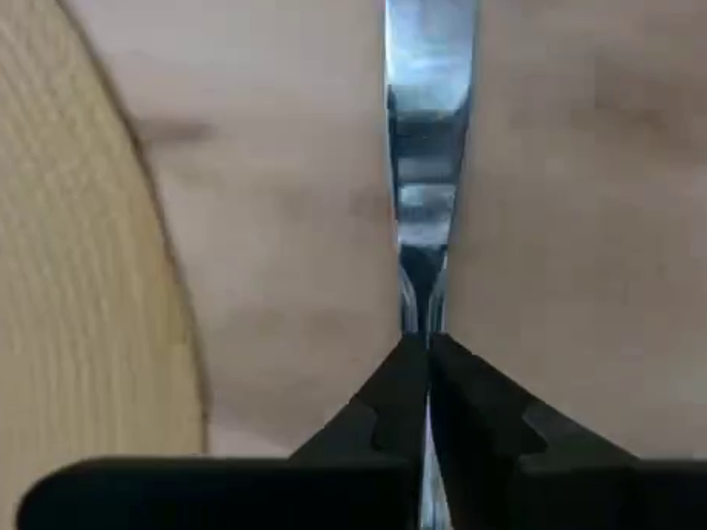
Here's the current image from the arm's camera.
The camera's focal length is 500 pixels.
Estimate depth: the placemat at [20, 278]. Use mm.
141 mm

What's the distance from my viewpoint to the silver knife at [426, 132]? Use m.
0.110 m

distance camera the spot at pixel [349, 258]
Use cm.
12.2 cm

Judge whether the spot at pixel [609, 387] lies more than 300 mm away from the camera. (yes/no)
no

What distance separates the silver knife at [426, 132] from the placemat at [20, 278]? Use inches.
4.6 in

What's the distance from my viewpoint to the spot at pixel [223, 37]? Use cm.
11.5 cm

